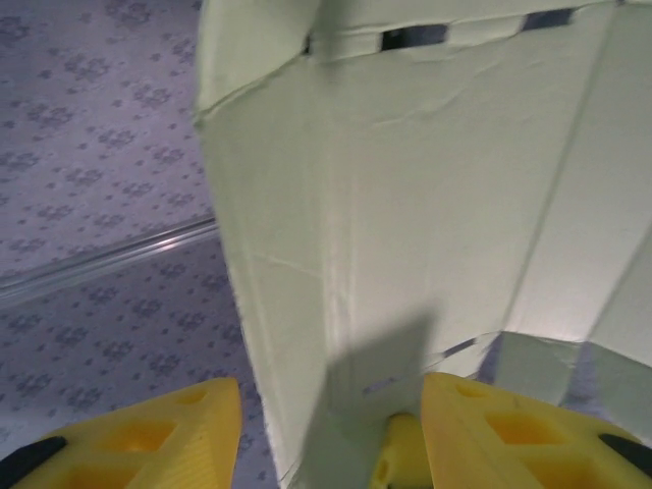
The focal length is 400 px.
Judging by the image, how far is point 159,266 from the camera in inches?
30.86

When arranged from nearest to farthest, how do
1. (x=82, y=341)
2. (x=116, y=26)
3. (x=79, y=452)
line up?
(x=79, y=452), (x=116, y=26), (x=82, y=341)

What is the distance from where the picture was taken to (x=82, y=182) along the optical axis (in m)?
0.62

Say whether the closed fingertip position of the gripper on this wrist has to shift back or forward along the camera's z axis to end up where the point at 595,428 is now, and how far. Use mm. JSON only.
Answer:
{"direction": "back", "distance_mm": 28}

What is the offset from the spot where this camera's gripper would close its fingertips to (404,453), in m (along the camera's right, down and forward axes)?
(0.037, 0.067, 0.101)

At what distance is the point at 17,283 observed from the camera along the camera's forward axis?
70.7 centimetres

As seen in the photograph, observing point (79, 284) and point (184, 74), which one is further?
point (79, 284)

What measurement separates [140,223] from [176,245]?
3.35 inches

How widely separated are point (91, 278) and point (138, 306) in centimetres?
11.1

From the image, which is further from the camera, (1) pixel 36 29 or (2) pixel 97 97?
(2) pixel 97 97

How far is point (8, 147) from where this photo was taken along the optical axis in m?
0.53

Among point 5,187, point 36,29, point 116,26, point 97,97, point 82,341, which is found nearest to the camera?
point 36,29

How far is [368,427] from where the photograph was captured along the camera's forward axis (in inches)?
7.91

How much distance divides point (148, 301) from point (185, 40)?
462 mm

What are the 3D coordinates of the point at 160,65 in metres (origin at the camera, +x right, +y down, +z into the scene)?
(-0.226, -0.242, 0.533)

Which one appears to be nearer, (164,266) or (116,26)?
(116,26)

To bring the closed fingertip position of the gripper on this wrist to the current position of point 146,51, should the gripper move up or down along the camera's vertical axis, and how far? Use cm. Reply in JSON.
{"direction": "up", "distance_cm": 28.6}

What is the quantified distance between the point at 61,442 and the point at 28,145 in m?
0.62

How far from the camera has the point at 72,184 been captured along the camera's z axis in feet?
2.02

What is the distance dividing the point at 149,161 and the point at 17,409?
444mm

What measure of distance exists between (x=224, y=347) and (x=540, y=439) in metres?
0.70

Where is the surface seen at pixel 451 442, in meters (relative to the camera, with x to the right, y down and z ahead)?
(0.023, 0.037, 0.074)

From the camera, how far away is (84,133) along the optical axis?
559mm

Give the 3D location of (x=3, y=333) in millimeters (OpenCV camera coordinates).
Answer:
(-560, 153, 681)

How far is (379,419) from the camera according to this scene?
20.7 centimetres

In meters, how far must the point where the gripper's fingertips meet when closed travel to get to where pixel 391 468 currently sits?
0.12

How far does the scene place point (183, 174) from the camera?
2.327ft
